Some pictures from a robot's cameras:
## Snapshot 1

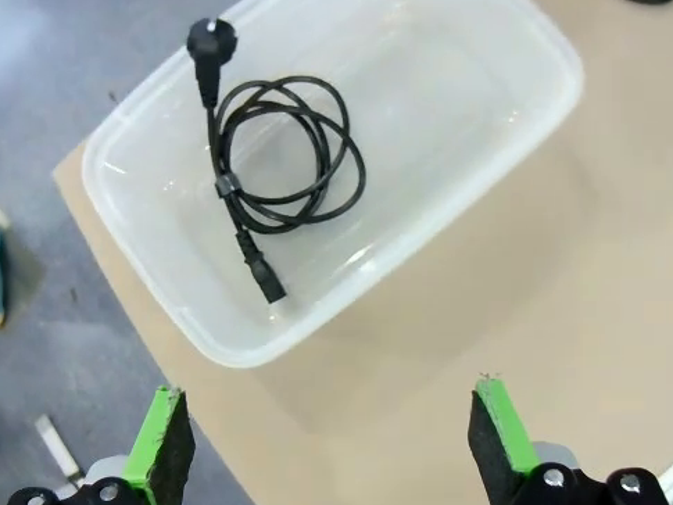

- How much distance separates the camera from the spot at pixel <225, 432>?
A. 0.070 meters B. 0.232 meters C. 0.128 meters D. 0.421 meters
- D
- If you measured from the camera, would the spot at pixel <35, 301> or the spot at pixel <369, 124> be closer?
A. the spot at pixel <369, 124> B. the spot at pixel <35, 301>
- A
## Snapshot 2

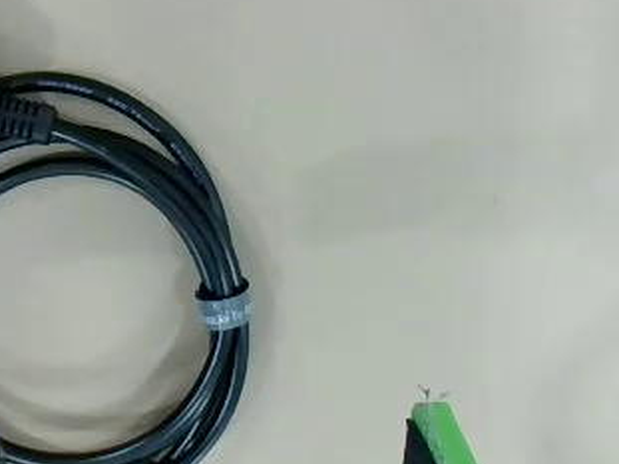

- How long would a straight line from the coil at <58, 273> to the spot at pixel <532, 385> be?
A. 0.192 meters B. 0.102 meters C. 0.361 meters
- A
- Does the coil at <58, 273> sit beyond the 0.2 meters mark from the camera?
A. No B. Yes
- B
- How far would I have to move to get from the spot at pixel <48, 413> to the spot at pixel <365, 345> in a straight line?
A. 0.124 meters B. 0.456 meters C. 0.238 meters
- A
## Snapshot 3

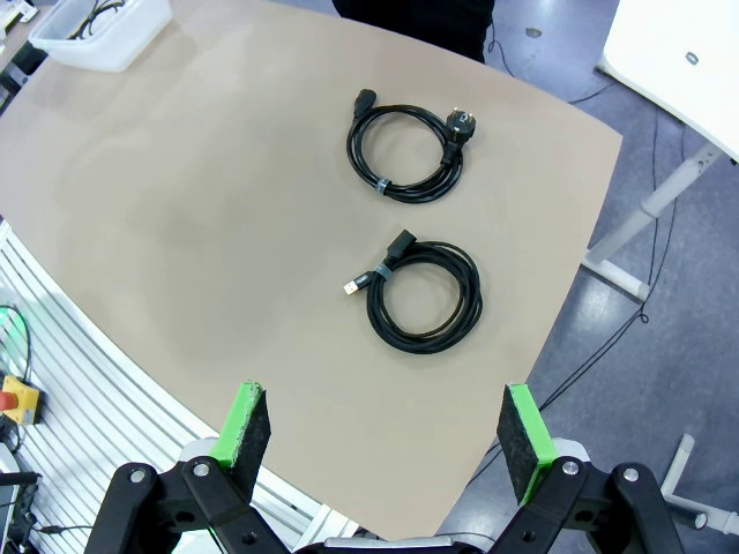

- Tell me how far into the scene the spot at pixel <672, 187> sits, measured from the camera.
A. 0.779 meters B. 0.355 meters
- A
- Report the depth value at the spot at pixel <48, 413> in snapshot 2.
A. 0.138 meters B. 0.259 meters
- B
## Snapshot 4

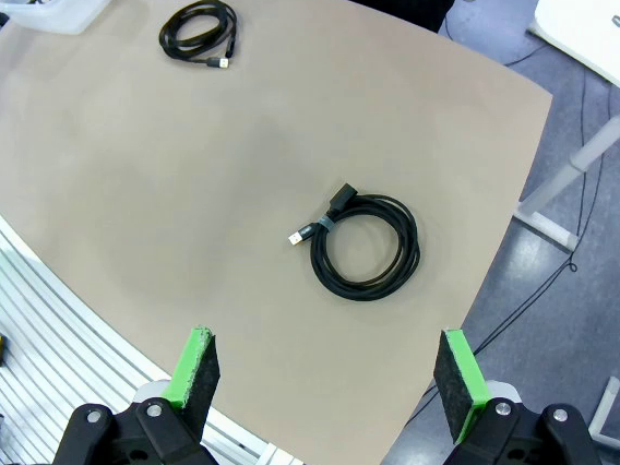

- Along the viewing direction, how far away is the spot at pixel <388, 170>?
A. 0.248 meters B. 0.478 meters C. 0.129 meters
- B
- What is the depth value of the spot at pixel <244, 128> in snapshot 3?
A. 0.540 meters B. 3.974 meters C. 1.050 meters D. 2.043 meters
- A
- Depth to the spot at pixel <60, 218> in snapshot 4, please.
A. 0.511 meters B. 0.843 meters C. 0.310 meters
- A
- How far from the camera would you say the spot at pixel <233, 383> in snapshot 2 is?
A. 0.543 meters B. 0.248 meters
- B
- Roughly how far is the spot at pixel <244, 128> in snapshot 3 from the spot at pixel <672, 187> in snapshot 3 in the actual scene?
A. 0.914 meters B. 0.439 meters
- A
